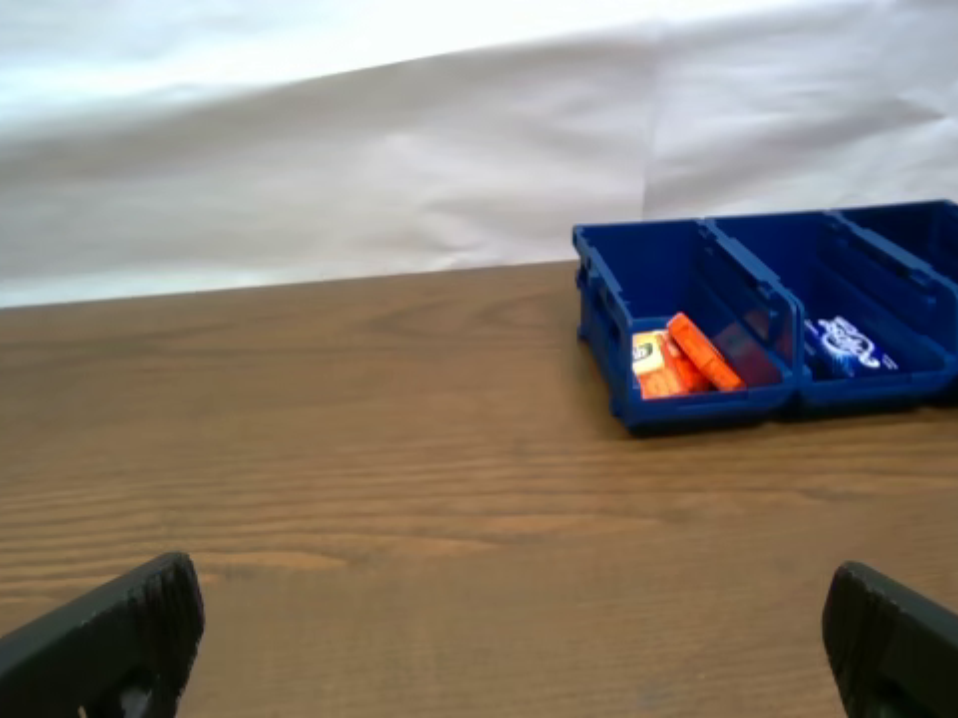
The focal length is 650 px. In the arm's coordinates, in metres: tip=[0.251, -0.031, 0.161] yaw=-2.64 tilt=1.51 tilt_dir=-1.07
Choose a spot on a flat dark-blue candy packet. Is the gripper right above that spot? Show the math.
Flat dark-blue candy packet: at (849, 344)
Spot straight below the gripper: below the picture
Gap right in the picture ≈ 0.203 m
Gap up in the picture ≈ 0.316 m
Picture right, in the arm's axes = (cos(yaw), sin(yaw)) = (cos(-2.64), sin(-2.64)) = (-0.877, -0.481)
Picture up, in the arm's axes = (-sin(yaw), cos(yaw)) = (0.481, -0.877)
Move = gap right × picture right + gap up × picture up = 0.203 × (-0.877, -0.481) + 0.316 × (0.481, -0.877) = (-0.026, -0.375) m
New position = tip + move = (0.251, -0.031) + (-0.026, -0.375) = (0.225, -0.406) m
Length of the move = √((-0.026)² + (-0.375)²) = 0.376 m
Lined up (within 0.02 m)? 0.376 ≥ 0.02, so no
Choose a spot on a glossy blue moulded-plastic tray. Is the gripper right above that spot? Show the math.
Glossy blue moulded-plastic tray: at (703, 413)
Spot straight below the gripper: below the picture
Gap right in the picture ≈ 0.099 m
Gap up in the picture ≈ 0.251 m
Picture right, in the arm's axes = (cos(yaw), sin(yaw)) = (cos(-2.64), sin(-2.64)) = (-0.877, -0.481)
Picture up, in the arm's axes = (-sin(yaw), cos(yaw)) = (0.481, -0.877)
Move = gap right × picture right + gap up × picture up = 0.099 × (-0.877, -0.481) + 0.251 × (0.481, -0.877) = (0.034, -0.268) m
New position = tip + move = (0.251, -0.031) + (0.034, -0.268) = (0.285, -0.299) m
Length of the move = √(0.034² + (-0.268)²) = 0.270 m
Lined up (within 0.02 m)? 0.270 ≥ 0.02, so no
